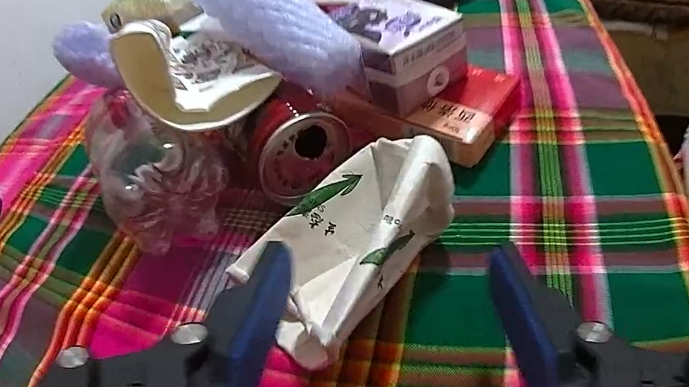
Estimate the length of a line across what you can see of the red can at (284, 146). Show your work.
Actual size ≈ 4.3 cm
Opposite edges: (252, 173), (330, 110)
Apparent size = √((330 − 252)² + (173 − 110)²) = 100 px
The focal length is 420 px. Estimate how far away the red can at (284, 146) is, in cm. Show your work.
Depth = focal length × actual size / apparent size = 420 × 4.3 / 100 = 18.1 cm
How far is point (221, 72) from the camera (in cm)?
18.7
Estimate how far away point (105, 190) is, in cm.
16.0
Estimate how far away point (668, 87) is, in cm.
55.5
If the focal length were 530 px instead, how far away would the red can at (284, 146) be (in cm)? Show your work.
Depth = focal length × actual size / apparent size = 530 × 4.3 / 100 = 22.8 cm
